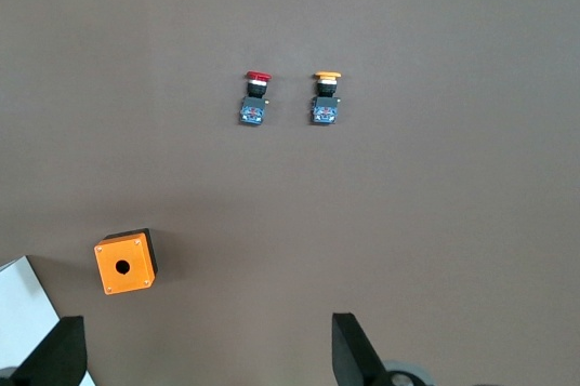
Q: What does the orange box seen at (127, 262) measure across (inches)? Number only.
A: 3.3
